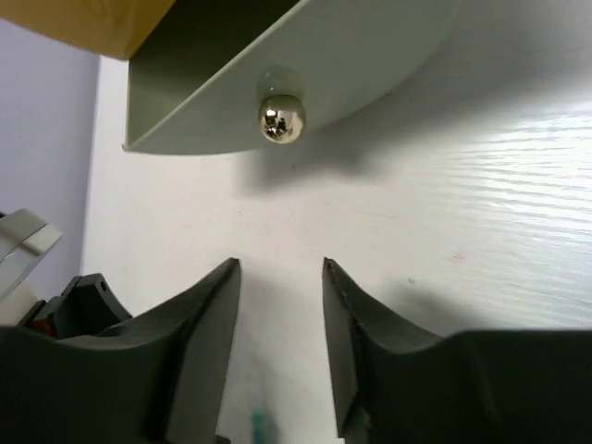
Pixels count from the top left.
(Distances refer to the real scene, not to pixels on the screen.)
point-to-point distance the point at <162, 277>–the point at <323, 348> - 25 centimetres
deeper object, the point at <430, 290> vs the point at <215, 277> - The point at <430, 290>
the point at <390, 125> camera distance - 20 centimetres
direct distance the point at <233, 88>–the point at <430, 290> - 13 centimetres
